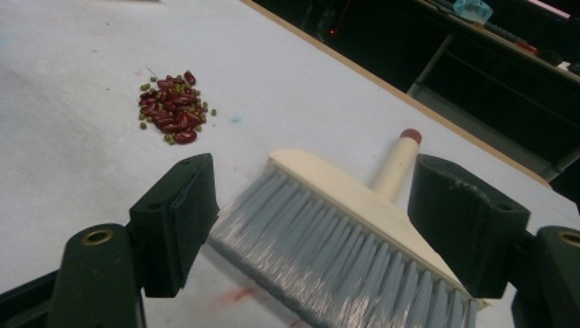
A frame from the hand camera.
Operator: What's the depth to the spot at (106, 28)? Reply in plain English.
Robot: Maybe 294 mm.
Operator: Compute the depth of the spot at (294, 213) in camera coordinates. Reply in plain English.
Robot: The depth is 189 mm.
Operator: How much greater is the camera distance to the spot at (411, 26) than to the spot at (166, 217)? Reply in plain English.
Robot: It's 1470 mm farther away.
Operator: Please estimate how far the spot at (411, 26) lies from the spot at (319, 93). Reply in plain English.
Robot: Around 1469 mm, point to point.
